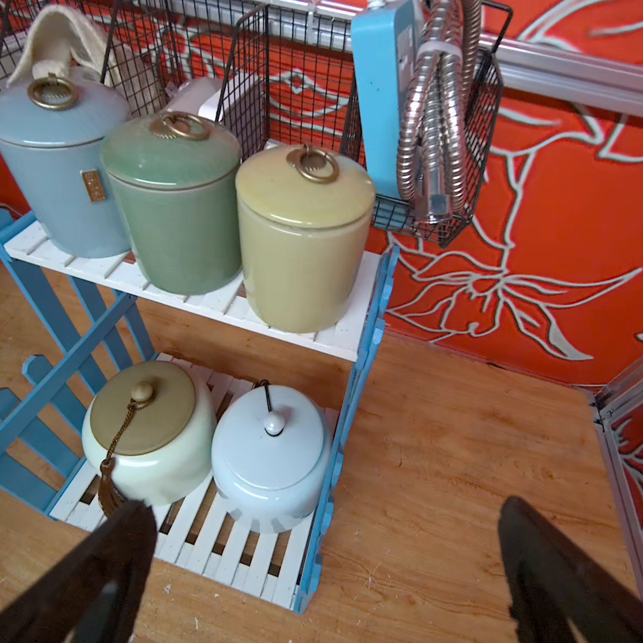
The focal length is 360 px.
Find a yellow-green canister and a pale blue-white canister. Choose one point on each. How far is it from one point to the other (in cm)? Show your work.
Yellow-green canister: pixel (307, 193), depth: about 18.4 cm
Pale blue-white canister: pixel (50, 119), depth: about 20.9 cm
Difference across the image: about 15.8 cm
Depth difference = 20.9 - 18.4 = 2.5 cm
Straight-line distance = sqrt(difference across the image^2 + depth difference^2) = sqrt(15.8^2 + 2.5^2) = 16.0 cm
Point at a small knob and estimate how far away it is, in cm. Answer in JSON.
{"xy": [275, 420], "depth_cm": 33.7}
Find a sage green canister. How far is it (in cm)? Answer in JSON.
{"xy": [171, 157], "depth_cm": 19.7}
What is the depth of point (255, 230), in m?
0.194
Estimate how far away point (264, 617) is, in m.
0.368
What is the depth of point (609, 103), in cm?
33.2
